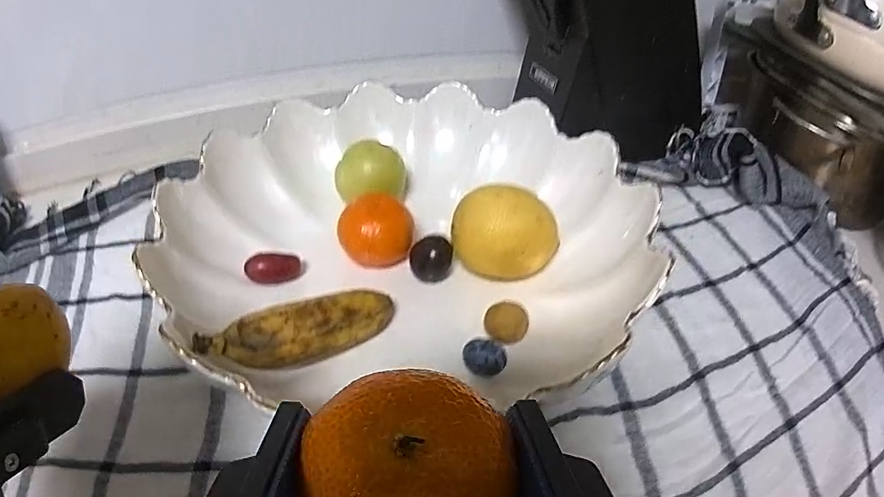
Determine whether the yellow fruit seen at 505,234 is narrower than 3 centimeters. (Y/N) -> N
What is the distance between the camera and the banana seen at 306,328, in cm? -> 24.7
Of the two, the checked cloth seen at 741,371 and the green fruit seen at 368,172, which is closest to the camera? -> checked cloth
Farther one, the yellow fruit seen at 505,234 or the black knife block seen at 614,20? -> black knife block
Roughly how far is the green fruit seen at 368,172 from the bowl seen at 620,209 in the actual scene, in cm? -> 16.0
